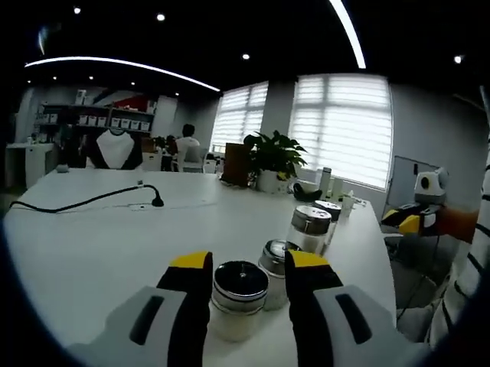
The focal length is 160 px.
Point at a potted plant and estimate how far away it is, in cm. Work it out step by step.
Pixel: (274, 156)
Edge pixels: (272, 137), (284, 191)
Apparent span = sqrt((284 - 272)**2 + (191 - 137)**2) = 55 px
Real span ~ 32.5 cm
Depth = focal length * real span / apparent span = 160 * 32.5 / 55 = 94.5 cm
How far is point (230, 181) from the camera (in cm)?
98.7
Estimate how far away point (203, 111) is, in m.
4.586
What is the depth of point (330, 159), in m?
2.163
